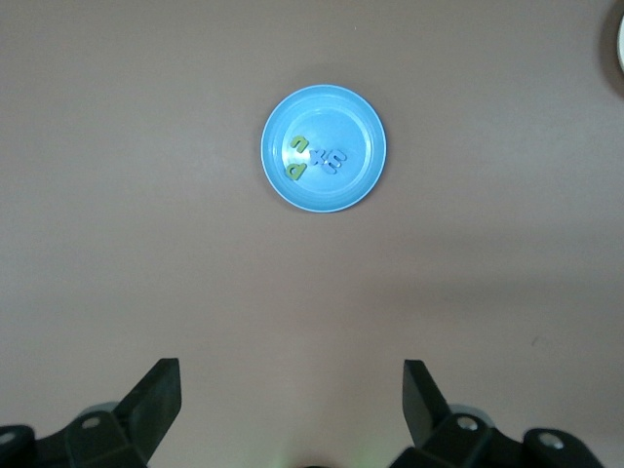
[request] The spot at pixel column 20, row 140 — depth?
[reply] 0.65 meters
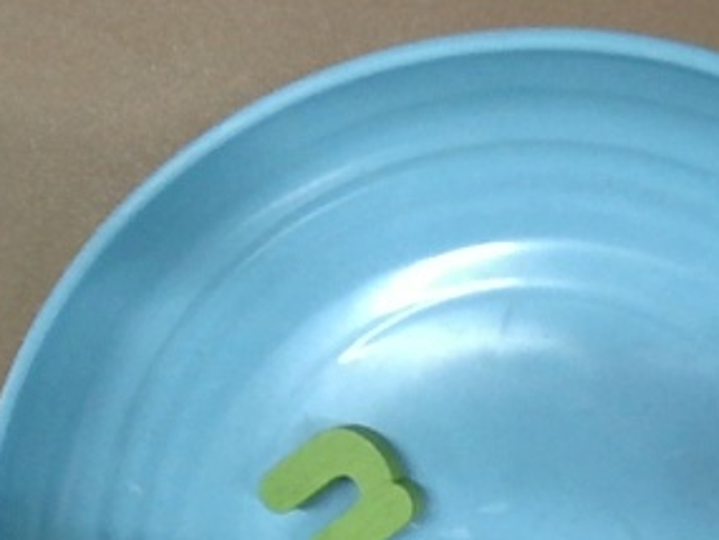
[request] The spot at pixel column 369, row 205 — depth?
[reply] 0.18 meters
